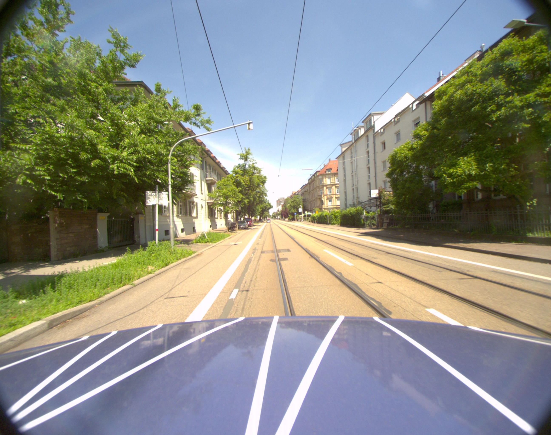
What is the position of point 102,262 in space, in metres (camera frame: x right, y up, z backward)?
(-7.52, -1.83, -8.35)

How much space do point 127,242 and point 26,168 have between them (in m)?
7.85

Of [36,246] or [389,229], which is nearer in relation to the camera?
[36,246]

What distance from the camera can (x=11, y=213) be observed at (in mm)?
8100

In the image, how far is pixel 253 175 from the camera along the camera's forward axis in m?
27.6

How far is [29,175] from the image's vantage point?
607 centimetres

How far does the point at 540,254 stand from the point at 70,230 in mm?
18198

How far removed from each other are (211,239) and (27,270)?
324 inches

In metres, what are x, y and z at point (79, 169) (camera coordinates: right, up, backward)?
(-7.74, 1.96, -7.59)

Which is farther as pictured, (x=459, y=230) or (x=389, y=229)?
(x=389, y=229)

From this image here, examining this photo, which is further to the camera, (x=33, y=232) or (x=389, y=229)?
(x=389, y=229)

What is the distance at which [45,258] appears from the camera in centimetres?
817

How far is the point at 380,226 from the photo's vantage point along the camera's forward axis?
19.6m

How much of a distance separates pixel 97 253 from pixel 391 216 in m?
21.5

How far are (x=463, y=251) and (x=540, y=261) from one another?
7.27 ft

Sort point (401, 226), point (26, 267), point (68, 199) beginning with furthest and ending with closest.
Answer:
point (401, 226), point (26, 267), point (68, 199)

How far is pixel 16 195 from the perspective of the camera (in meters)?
6.24

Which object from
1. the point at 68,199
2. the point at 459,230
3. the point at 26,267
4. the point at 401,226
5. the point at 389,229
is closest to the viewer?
the point at 68,199

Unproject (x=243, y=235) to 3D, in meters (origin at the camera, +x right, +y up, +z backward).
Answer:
(-3.46, -1.66, -20.56)

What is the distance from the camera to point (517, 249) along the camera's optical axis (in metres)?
7.49

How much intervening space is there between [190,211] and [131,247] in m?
9.24

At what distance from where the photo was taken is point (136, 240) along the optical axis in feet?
42.5

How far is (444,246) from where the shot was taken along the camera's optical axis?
31.6 feet
